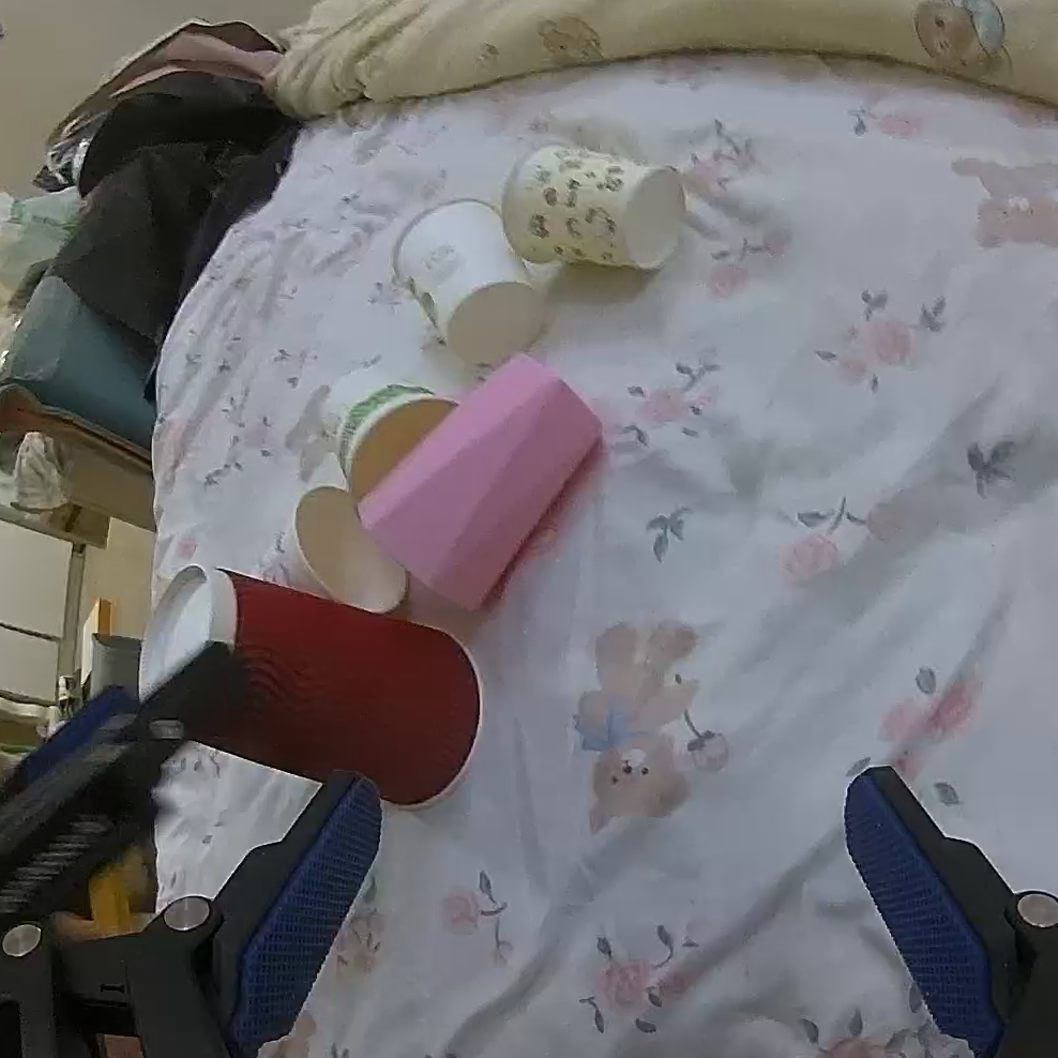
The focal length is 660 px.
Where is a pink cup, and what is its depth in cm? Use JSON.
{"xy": [456, 512], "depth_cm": 24.5}
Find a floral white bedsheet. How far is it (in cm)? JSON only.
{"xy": [1015, 464], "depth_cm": 18.5}
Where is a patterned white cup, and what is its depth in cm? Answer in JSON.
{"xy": [570, 202], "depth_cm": 26.8}
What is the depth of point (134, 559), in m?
1.737
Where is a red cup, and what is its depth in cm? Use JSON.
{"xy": [373, 696], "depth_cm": 23.1}
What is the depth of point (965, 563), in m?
0.189
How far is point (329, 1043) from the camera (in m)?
0.250
